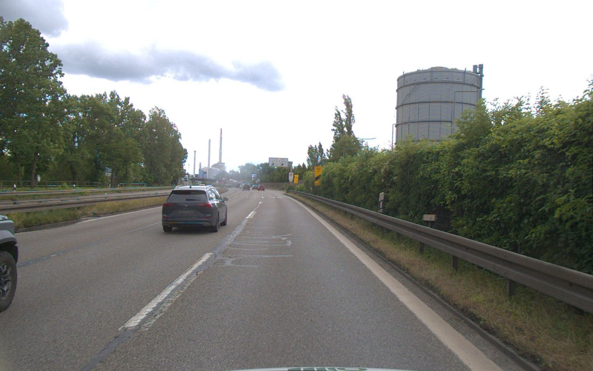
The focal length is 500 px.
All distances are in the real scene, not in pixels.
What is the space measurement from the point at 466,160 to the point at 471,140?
1127 millimetres

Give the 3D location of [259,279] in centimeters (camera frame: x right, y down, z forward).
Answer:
(-67, 149, 803)

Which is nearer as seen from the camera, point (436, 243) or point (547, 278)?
point (547, 278)

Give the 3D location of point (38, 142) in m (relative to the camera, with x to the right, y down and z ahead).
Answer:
(-27.03, -3.97, 51.23)

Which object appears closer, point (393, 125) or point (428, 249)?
point (428, 249)

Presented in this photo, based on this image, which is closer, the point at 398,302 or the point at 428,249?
the point at 398,302

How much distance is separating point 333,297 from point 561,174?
3299 millimetres

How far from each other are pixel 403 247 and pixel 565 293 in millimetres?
6175

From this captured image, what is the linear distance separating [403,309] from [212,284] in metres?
3.03

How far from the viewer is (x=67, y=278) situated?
807cm

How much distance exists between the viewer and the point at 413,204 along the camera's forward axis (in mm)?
13516

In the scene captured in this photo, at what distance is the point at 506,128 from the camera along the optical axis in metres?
7.80

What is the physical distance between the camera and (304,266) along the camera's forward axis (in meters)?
9.52

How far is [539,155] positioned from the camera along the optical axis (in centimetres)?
621

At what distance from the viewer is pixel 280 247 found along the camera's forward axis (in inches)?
495

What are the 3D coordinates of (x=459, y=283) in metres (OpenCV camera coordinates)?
(2.20, 1.34, 6.97)

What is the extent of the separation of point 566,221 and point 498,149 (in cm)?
198

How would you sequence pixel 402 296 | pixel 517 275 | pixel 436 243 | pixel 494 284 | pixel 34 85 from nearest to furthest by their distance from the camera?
pixel 517 275 < pixel 494 284 < pixel 402 296 < pixel 436 243 < pixel 34 85

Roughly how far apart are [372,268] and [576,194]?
4.27 metres

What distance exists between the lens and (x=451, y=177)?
9805 mm

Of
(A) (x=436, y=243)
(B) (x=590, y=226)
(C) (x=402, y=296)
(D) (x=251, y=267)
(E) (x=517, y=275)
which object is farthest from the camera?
(D) (x=251, y=267)

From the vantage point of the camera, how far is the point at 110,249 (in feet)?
39.2

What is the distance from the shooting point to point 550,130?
6278 millimetres
